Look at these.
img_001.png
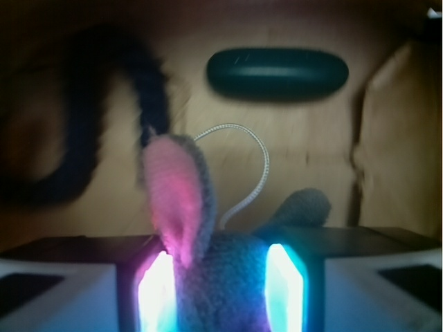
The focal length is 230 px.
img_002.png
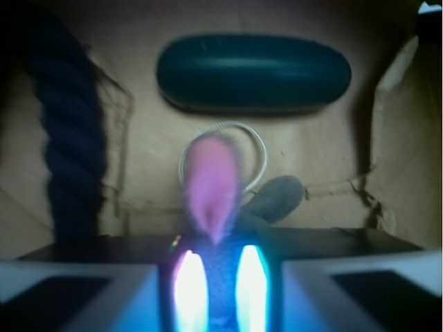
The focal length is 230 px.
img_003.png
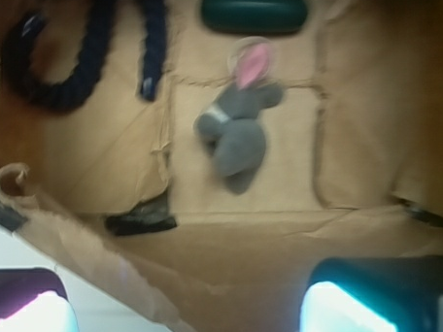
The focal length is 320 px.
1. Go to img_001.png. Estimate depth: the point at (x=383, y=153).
126 mm
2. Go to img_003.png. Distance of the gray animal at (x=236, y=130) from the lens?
186 mm
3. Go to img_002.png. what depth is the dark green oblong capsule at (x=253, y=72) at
73 mm
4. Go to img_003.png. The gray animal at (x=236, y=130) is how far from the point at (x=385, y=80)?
115 mm
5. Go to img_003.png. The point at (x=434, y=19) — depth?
205 mm
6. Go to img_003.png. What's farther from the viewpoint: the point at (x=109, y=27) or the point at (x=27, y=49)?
the point at (x=109, y=27)
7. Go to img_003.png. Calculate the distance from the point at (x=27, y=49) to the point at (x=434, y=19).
251 mm
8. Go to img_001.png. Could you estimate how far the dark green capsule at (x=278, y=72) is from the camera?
106 mm
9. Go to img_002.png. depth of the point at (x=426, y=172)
101 mm
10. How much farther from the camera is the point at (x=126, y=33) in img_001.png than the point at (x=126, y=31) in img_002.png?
20 mm
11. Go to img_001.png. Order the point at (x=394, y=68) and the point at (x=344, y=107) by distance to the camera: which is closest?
the point at (x=394, y=68)
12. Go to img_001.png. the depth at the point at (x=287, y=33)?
117 mm
